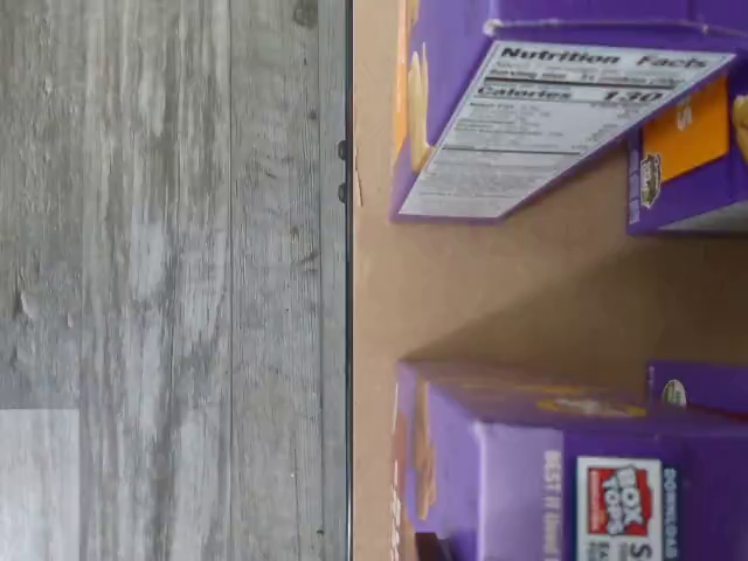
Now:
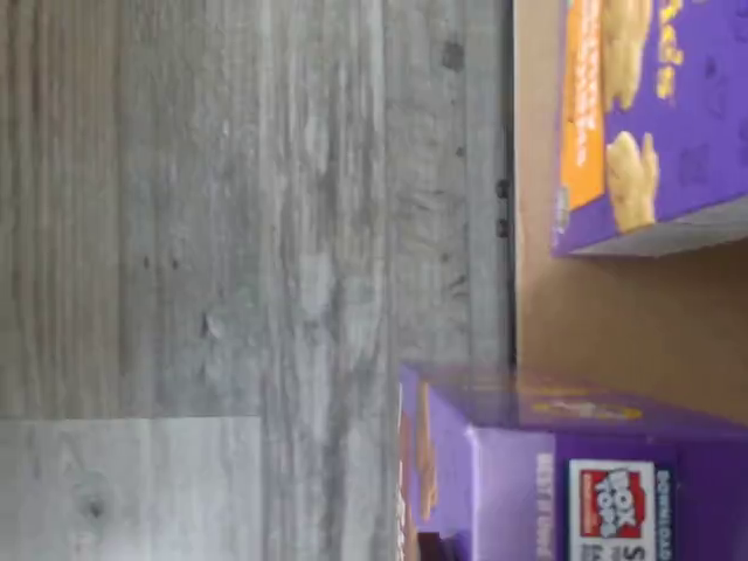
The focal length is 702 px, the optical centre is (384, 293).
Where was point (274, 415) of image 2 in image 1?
[96, 406]
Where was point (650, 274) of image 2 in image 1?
[496, 242]
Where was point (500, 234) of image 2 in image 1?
[341, 199]
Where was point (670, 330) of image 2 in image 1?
[517, 304]
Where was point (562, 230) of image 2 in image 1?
[392, 189]
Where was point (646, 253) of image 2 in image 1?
[479, 212]
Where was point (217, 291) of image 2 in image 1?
[33, 265]
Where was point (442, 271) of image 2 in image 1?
[292, 245]
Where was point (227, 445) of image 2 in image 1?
[41, 441]
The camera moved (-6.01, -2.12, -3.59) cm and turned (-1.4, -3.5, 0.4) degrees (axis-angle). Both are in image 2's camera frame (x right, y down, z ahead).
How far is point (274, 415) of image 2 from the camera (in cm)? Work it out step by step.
Match in image 1: (96, 406)
Lens distortion: small
Corrected for the turn = (96, 406) rotated by (1.4, 3.5, -0.4) degrees = (147, 388)
Disparity in x = 147 - 274 = -127 px
Pixels from centre = 147 - 384 = -237 px
Depth = (focal length × move right - pixels from centre × move ahead) / disparity = (702 × (-6.01) - (-237) × (-3.59)) / (-127) = (-4219.02 - 850.83) / (-127) = -5069.85 / (-127) = 39.9 cm
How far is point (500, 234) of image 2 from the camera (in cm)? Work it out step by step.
Match in image 1: (341, 199)
Lens distortion: small
Corrected for the turn = (341, 199) rotated by (1.4, 3.5, -0.4) degrees = (383, 182)
Disparity in x = 383 - 500 = -117 px
Pixels from centre = 383 - 384 = -1 px
Depth = (focal length × move right - pixels from centre × move ahead) / disparity = (702 × (-6.01) - (-1) × (-3.59)) / (-117) = (-4219.02 - 3.59) / (-117) = -4222.61 / (-117) = 36.1 cm
